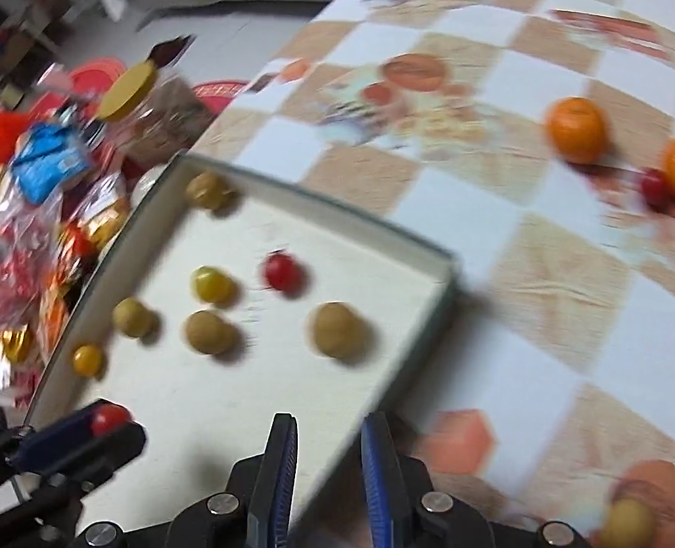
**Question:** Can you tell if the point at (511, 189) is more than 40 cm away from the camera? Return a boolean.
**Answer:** false

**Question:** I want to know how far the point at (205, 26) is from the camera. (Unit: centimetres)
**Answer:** 168.0 cm

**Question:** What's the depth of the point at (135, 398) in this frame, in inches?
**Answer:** 9.0 in

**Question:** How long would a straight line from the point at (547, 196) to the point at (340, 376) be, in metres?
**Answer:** 0.146 m

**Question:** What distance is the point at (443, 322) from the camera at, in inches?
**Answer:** 7.4 in

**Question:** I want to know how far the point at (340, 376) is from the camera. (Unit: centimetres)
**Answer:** 19.2 cm

